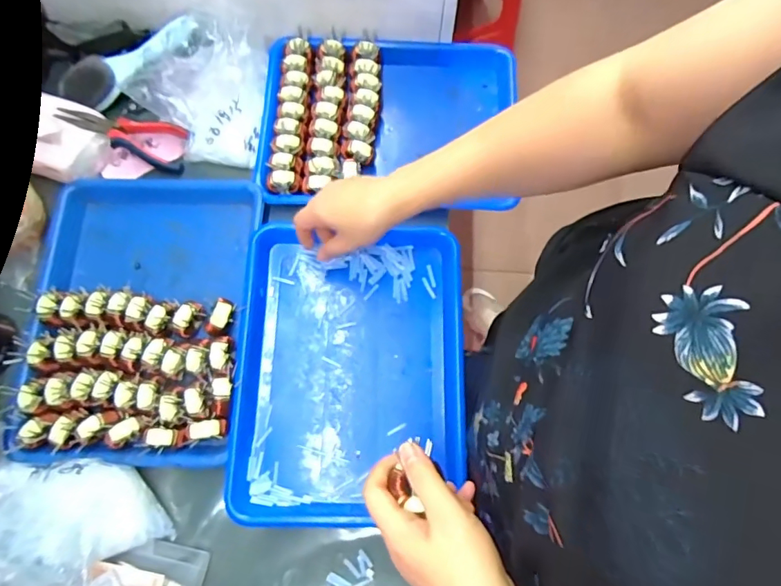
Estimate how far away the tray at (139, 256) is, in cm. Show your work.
Edges: (136, 180), (136, 466)
Physical size ≈ 32.9 cm
Size in the image = 466 - 180 = 286 px
Focal length ≈ 470 px
Depth = focal length · physical size / size in the image = 470 · 32.9 / 286 = 54.1 cm
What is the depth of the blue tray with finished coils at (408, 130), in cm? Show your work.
Edges: (265, 92), (517, 98)
Physical size ≈ 33.8 cm
Size in the image = √((517 - 265)² + (98 - 92)²) = 252 px
Depth = focal length · physical size / size in the image = 470 · 33.8 / 252 = 63.0 cm
